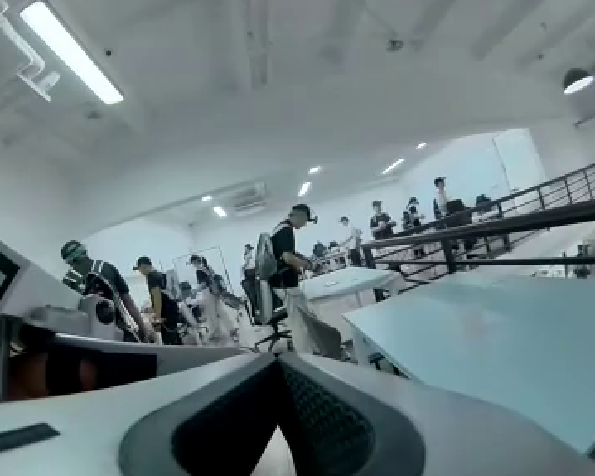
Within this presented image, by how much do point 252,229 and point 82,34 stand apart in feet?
15.494

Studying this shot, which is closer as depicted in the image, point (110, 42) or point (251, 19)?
point (110, 42)

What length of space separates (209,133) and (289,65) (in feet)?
4.856

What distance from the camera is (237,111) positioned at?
9.994ft

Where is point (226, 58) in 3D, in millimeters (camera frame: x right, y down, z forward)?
(-803, -2098, 2466)

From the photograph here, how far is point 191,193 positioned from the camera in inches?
115.50

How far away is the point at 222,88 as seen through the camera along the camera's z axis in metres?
2.948

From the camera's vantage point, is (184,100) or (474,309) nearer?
(474,309)

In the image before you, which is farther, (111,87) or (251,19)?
(251,19)

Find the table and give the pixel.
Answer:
(529, 324)

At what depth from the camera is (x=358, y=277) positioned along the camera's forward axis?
2453 millimetres

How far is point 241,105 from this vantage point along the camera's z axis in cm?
305.3

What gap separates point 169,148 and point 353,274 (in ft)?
8.987

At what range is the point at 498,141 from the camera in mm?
4938

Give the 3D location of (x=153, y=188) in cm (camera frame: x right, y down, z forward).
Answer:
(-182.2, -63.0, 283.9)

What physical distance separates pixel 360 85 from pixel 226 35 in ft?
6.924

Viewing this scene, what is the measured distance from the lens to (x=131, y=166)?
2.787 m

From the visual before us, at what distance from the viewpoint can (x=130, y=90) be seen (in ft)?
7.344
